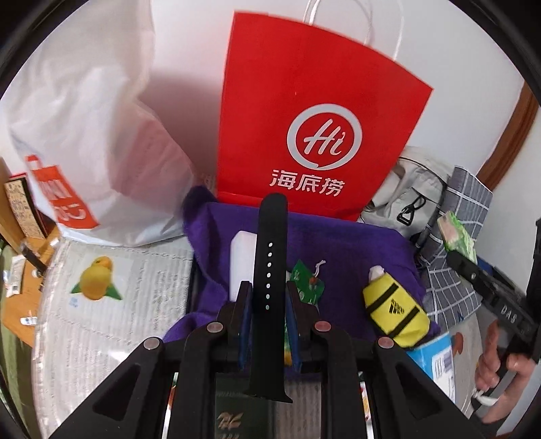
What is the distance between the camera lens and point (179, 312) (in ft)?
0.706

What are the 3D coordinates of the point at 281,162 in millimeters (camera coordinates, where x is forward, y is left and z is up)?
(227, -17, 82)

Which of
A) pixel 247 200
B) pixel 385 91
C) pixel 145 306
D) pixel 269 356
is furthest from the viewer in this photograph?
pixel 247 200

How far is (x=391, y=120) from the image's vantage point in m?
0.176

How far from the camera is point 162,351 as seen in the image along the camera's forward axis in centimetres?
6.3

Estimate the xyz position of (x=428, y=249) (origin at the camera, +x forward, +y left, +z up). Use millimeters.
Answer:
(275, -274, -26)

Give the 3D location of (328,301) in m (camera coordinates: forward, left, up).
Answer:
(0.259, -0.081, -0.089)

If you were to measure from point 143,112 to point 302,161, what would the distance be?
6.97 inches

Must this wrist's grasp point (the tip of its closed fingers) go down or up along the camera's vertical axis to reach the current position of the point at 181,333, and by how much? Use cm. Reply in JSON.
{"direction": "down", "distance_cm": 5.8}

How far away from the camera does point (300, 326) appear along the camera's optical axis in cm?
7.9

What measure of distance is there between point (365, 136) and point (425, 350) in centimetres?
27.8

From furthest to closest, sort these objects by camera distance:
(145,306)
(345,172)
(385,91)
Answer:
(345,172) → (145,306) → (385,91)

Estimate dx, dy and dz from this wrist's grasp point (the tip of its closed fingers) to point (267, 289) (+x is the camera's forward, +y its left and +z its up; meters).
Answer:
(-0.006, -0.001, 0.001)

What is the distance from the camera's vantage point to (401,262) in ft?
0.955

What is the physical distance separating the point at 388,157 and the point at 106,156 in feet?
0.970

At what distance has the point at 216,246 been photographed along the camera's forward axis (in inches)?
10.27

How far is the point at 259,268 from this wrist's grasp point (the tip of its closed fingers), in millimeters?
14

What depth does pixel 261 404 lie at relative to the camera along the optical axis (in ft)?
0.421

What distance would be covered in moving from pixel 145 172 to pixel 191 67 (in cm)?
17.8

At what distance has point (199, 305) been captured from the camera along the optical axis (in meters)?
0.204

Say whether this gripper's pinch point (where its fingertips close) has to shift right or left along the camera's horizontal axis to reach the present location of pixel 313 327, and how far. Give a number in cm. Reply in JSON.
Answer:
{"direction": "right", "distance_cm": 1.9}

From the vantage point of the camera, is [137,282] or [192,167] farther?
[192,167]

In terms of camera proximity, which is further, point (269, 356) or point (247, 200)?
point (247, 200)

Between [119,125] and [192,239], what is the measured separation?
0.155 meters

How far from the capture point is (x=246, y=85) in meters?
0.154

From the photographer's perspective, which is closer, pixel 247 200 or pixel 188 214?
pixel 188 214
